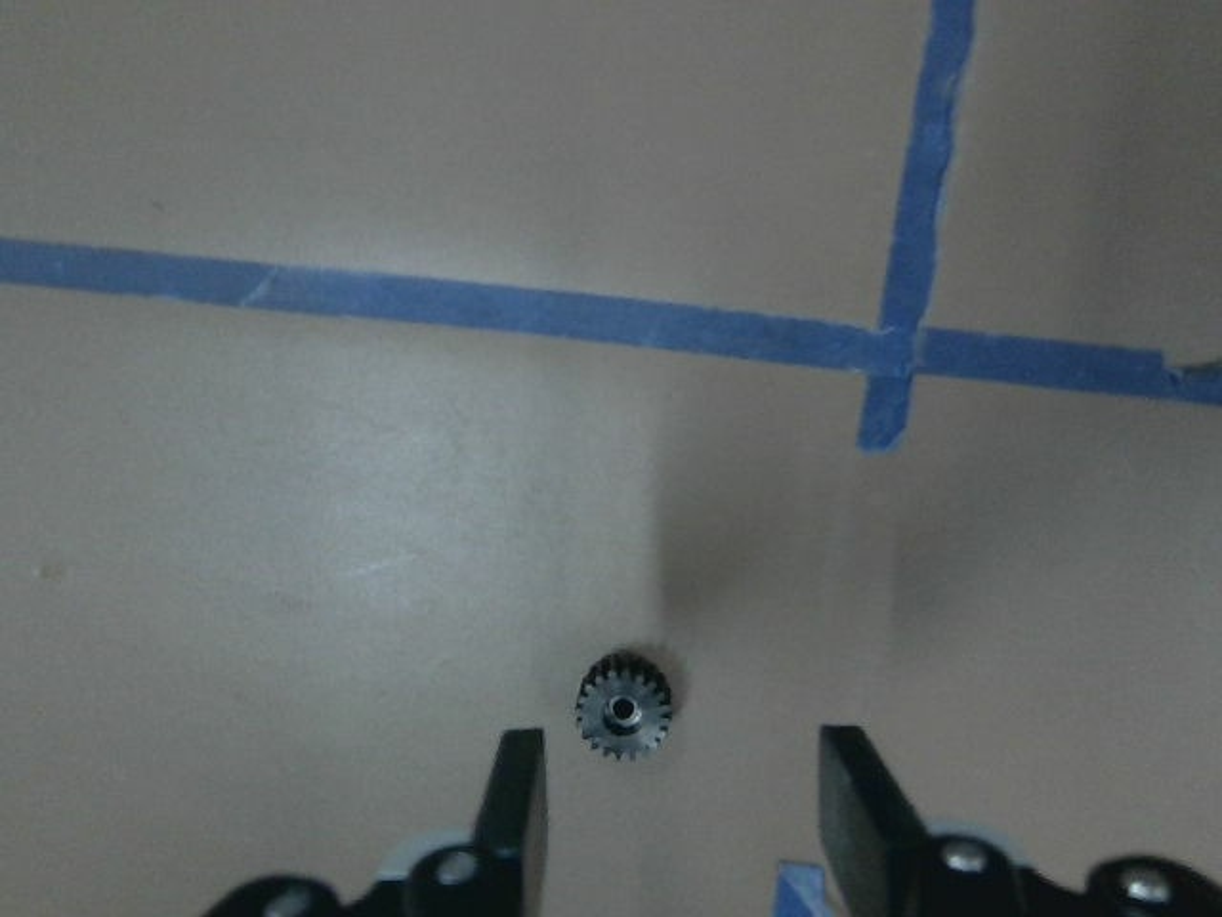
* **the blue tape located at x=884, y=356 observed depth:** 190 millimetres
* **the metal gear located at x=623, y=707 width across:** 22 millimetres
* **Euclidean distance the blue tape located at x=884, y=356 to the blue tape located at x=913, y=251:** 22 millimetres
